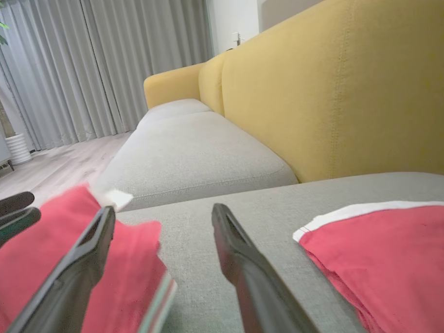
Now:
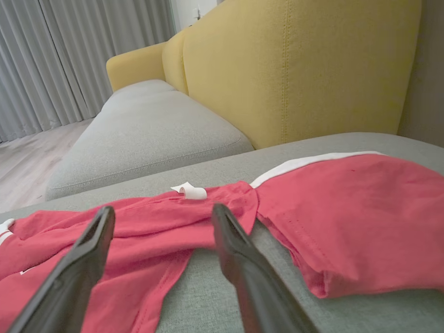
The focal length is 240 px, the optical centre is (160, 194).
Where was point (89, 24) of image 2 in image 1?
[130, 44]
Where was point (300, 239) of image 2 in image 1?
[371, 299]
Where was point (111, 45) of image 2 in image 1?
[149, 64]
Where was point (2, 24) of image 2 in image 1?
[51, 42]
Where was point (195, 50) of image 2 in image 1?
[236, 74]
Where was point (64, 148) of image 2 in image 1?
[98, 160]
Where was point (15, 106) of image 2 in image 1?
[55, 117]
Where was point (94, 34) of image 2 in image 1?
[134, 54]
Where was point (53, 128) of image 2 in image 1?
[88, 139]
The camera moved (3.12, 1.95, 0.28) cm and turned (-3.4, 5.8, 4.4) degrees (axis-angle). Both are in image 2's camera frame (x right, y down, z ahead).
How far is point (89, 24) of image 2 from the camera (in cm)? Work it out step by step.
Same point in image 1: (130, 44)
Lens distortion: small
Corrected for the turn = (130, 44) rotated by (3.4, -5.8, -4.4) degrees = (90, 24)
Shift in x = 90 - 89 = 1 px, too small to triangulate
Depth by eye ≈ 302.2 cm
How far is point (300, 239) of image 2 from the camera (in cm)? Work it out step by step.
Same point in image 1: (371, 299)
Lens distortion: too large to triangulate
Depth by eye ≈ 18.3 cm
